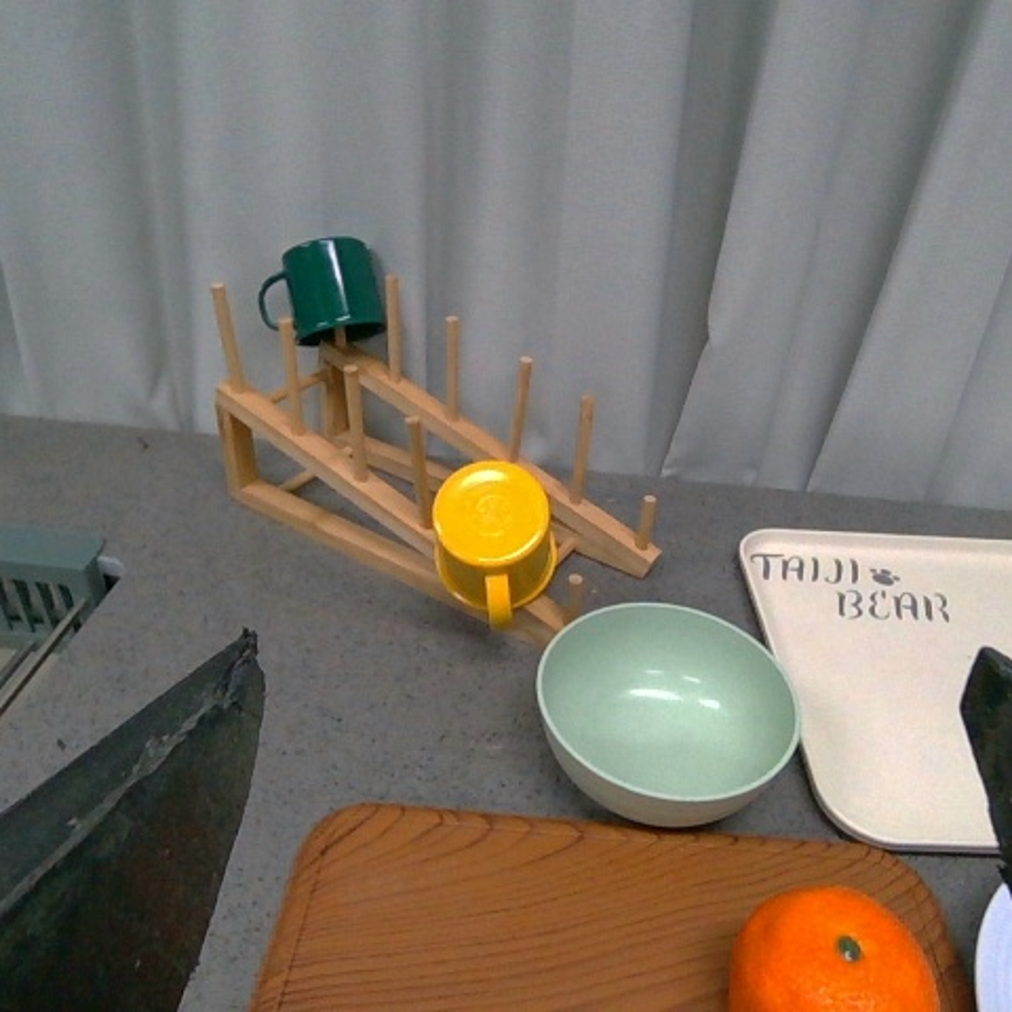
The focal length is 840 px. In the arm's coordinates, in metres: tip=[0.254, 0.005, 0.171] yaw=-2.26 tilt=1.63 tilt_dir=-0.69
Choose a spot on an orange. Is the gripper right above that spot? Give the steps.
Orange: at (821, 947)
Spot straight below the gripper: below the image
Error right in the image ≈ 0.102 m
Error up in the image ≈ 0.118 m
Image right, in the arm's axes = (cos(yaw), sin(yaw)) = (cos(-2.26), sin(-2.26)) = (-0.636, -0.772)
Image up, in the arm's axes = (-sin(yaw), cos(yaw)) = (0.772, -0.636)
Move = error right × image right + error up × image up = 0.102 × (-0.636, -0.772) + 0.118 × (0.772, -0.636) = (0.026, -0.154) m
Goal = tip + move = (0.254, 0.005) + (0.026, -0.154) = (0.280, -0.149) m
Length of the move = √(0.026² + (-0.154)²) = 0.156 m
Lined up (within 0.02 m)? 0.156 ≥ 0.02, so no
